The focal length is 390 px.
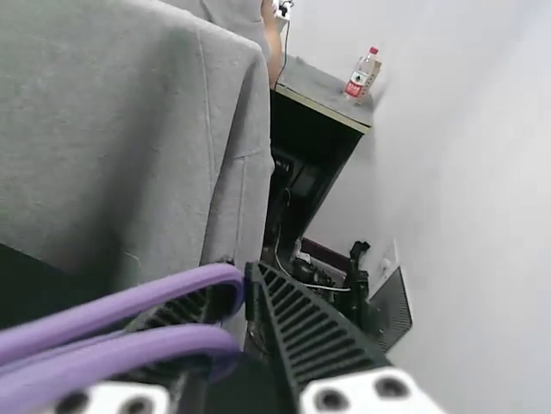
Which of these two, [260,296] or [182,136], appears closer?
[260,296]

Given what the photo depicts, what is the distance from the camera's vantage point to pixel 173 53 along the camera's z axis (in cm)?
39.3

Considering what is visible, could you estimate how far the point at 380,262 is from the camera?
149.9 centimetres

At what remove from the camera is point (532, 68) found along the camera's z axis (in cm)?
107.2

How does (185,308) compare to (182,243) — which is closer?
(185,308)

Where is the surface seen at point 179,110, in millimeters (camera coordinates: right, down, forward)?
(-110, -104, 418)

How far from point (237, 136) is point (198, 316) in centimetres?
37.4

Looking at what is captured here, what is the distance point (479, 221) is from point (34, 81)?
3.310ft

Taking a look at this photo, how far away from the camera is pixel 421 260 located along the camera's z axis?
3.994 feet

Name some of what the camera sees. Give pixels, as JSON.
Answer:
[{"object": "purple strap", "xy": [129, 304]}]

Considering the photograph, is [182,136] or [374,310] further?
[374,310]

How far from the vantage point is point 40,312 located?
0.295 meters

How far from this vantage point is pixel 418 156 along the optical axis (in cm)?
153.9

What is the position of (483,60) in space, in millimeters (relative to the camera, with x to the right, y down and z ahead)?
(695, -504, 1341)

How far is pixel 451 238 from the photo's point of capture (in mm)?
1109

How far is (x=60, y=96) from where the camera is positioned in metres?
0.399

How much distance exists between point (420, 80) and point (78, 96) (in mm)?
1433

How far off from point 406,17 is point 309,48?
15.77 inches
